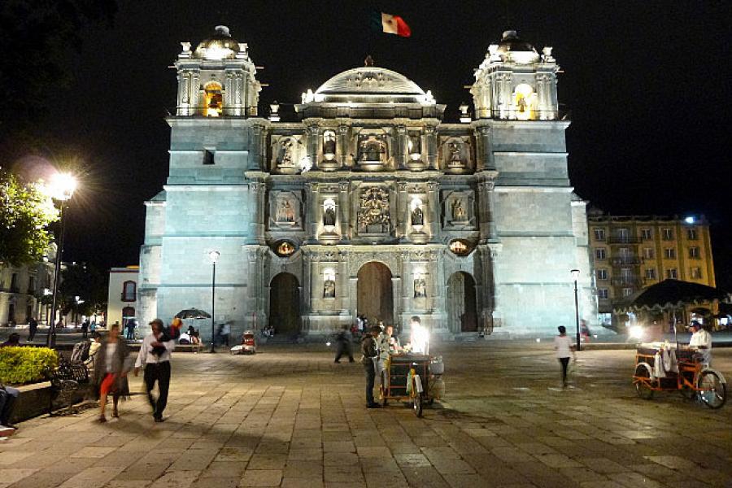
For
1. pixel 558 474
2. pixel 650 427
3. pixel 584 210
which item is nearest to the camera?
pixel 558 474

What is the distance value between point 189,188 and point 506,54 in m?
23.1

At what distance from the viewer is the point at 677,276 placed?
61.9 metres

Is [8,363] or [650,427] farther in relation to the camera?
[8,363]

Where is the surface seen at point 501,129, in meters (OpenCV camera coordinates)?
(9.03, -7.62, 37.69)

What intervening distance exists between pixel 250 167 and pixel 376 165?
8077 millimetres

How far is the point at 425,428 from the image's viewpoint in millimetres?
8750

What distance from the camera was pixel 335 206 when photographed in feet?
118

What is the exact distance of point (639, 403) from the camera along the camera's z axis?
10.8 metres

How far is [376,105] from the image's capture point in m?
37.0

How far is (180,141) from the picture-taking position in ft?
120

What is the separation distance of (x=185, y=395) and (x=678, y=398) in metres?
10.3

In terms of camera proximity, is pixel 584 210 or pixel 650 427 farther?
pixel 584 210

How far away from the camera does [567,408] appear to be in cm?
1032

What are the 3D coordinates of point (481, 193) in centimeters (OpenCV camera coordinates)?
(751, -329, 3659)

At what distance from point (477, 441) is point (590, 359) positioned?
14677 millimetres

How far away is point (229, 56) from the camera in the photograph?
37656 mm

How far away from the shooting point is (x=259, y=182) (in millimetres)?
35750

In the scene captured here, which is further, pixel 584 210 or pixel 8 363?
pixel 584 210

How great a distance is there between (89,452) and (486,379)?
1039 centimetres

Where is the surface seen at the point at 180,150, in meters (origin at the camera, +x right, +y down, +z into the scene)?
(-11.94, -6.04, 36.31)

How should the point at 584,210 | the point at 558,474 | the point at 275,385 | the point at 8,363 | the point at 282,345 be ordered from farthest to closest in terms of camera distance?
the point at 584,210, the point at 282,345, the point at 275,385, the point at 8,363, the point at 558,474

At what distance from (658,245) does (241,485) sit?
2577 inches
